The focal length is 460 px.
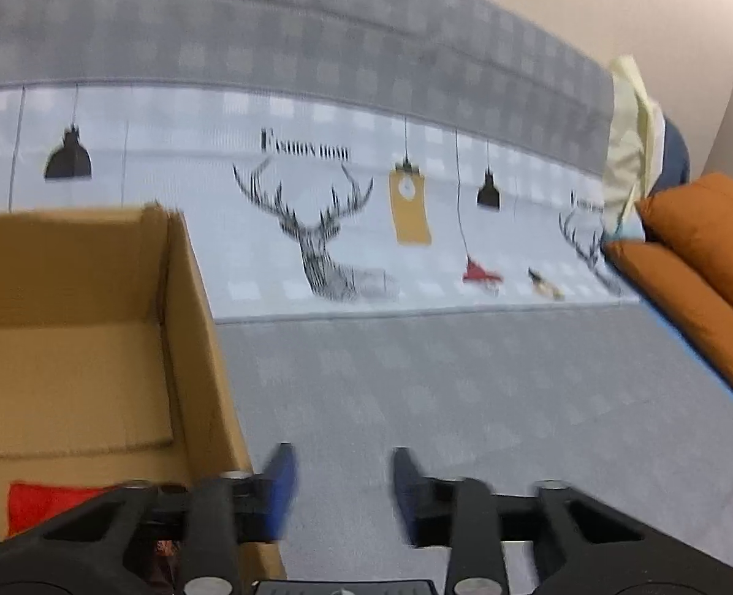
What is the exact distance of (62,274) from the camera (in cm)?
30.1

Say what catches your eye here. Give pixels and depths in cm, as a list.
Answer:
- cloth [502,380]: 48.9 cm

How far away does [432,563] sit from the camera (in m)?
0.28

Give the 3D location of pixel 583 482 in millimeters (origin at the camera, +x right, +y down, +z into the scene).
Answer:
(213, 173, 381)

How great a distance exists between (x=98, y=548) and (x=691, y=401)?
0.78 metres

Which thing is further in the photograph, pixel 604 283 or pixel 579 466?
pixel 604 283

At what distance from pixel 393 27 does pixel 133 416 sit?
2.037 feet

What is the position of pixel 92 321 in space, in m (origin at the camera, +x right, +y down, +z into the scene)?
(-0.229, 0.014, 0.335)

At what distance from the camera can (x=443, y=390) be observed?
449mm

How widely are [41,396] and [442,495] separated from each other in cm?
30.0

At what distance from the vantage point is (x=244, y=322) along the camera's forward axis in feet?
1.49

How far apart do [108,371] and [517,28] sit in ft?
2.70

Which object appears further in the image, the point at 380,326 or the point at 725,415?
the point at 725,415

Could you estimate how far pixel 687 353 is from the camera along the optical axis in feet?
2.42

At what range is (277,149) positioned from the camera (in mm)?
569

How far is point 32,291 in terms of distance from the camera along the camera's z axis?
0.29m

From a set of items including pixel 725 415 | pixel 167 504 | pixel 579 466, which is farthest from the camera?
pixel 725 415

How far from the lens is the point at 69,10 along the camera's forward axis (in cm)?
39.0
